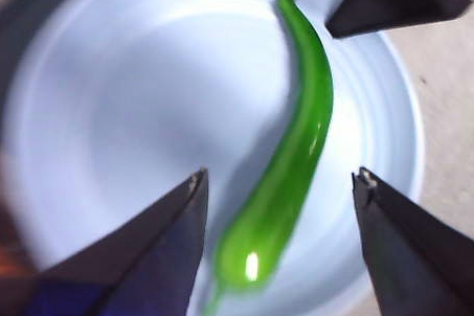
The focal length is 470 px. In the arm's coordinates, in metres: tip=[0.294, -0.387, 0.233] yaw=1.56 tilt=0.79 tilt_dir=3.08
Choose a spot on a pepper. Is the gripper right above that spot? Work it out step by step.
Pepper: pixel (291, 151)
Where the gripper would land: (269, 257)
Offset right in the image ≈ 0.011 m
Offset up in the image ≈ 0.045 m
Image right, in the arm's axes = (cos(yaw), sin(yaw)) = (cos(1.56), sin(1.56)) = (0.011, 1.000)
Image up, in the arm's axes = (-sin(yaw), cos(yaw)) = (-1.000, 0.011)
Move = offset right · image right + offset up · image up = 0.011 · (0.011, 1.000) + 0.045 · (-1.000, 0.011) = (-0.045, 0.011) m
New position = tip + move = (0.294, -0.387) + (-0.045, 0.011) = (0.249, -0.376) m
Distance to move = √((-0.045)² + 0.011²) = 0.046 m
Lined up (within 0.02 m)? 0.046 ≥ 0.02, so no
